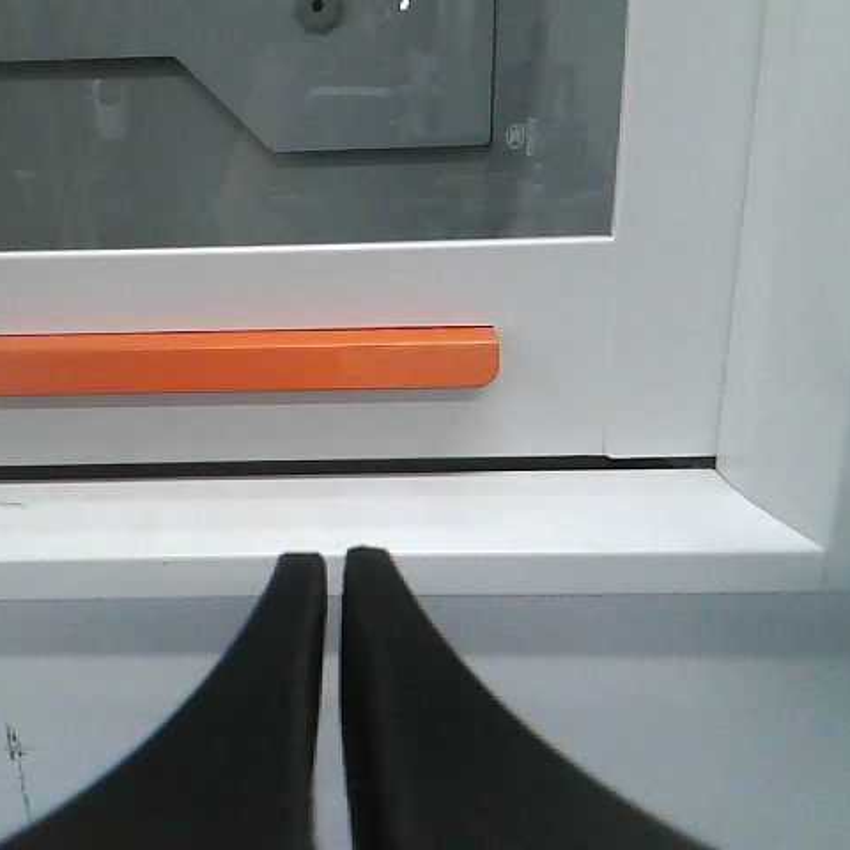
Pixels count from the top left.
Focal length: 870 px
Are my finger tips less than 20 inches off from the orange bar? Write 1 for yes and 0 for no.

1

